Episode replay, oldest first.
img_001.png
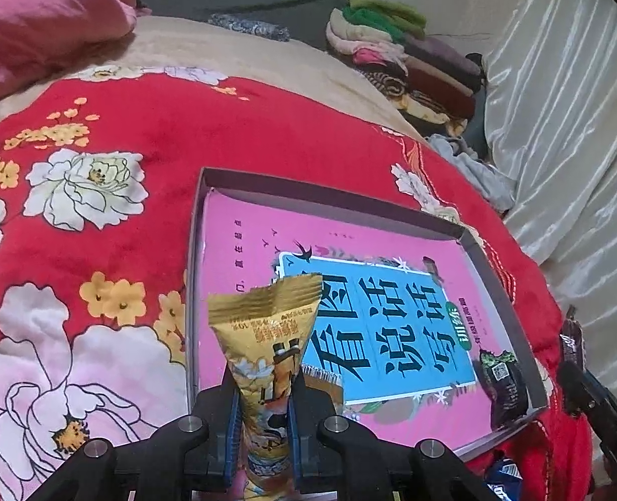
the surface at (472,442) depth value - 17.9cm
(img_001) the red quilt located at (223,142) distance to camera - 31.7cm
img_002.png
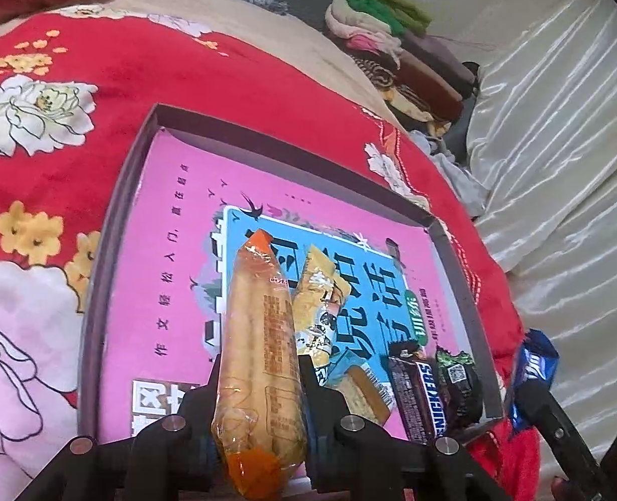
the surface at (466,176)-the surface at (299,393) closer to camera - the surface at (299,393)
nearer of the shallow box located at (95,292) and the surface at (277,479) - the surface at (277,479)
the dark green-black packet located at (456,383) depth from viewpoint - 20.1cm
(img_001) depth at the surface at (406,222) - 31.5cm
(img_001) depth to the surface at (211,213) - 22.1cm
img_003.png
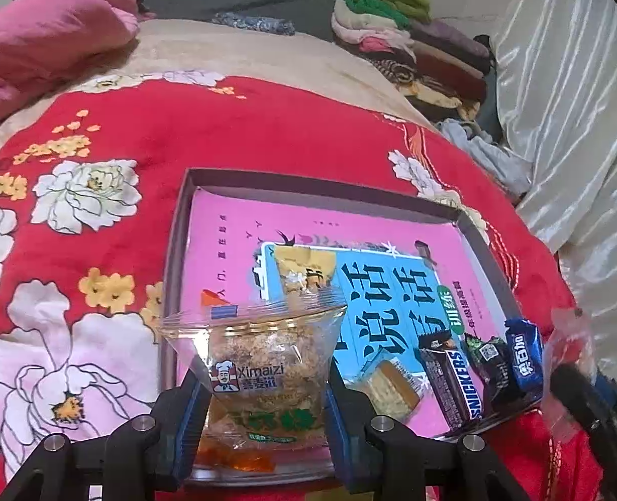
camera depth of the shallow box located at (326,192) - 28.9cm
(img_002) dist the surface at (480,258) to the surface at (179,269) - 43.9cm
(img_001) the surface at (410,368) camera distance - 20.4cm
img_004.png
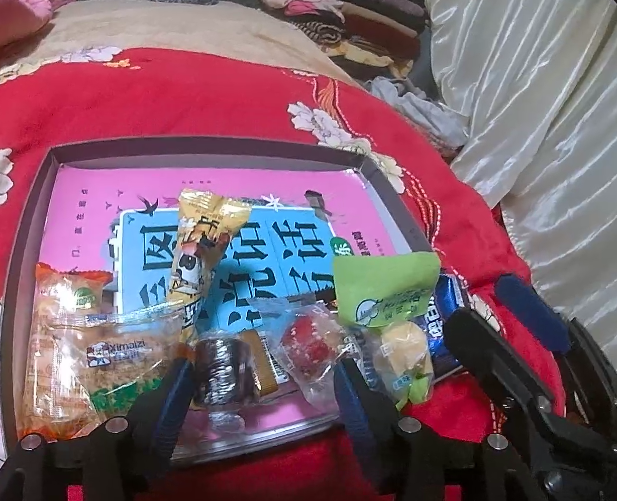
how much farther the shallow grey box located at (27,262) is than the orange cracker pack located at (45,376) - 3.5cm
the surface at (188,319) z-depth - 13.1cm
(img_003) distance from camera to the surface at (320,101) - 52.9cm
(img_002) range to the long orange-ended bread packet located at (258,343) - 9.0cm
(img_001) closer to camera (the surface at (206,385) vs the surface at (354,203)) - the surface at (206,385)
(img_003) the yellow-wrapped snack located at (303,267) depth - 17.6cm
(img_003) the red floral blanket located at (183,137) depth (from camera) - 31.9cm
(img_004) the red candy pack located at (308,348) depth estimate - 14.0cm
